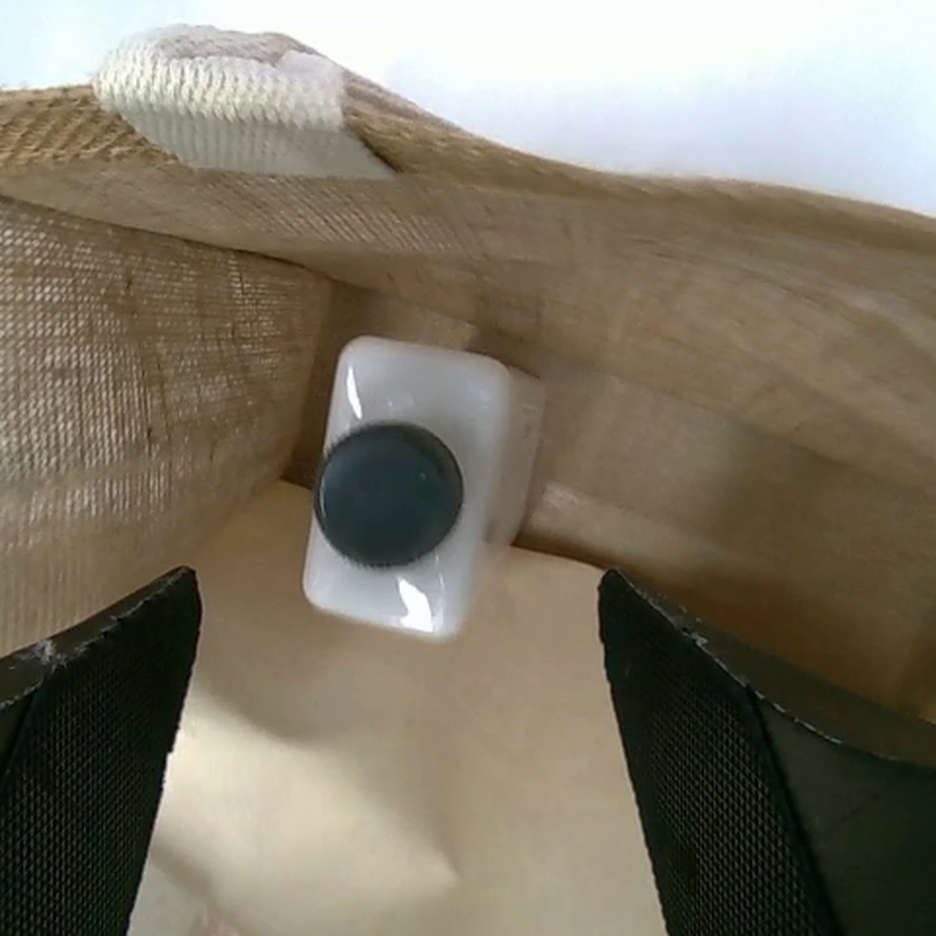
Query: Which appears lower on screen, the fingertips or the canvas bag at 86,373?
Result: the fingertips
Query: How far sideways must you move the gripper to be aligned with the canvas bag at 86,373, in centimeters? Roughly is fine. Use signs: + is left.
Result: +8
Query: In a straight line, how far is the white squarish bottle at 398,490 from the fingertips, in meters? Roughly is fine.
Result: 0.04
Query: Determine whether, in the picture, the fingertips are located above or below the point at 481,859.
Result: above
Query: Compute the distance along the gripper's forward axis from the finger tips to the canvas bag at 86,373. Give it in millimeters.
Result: 60
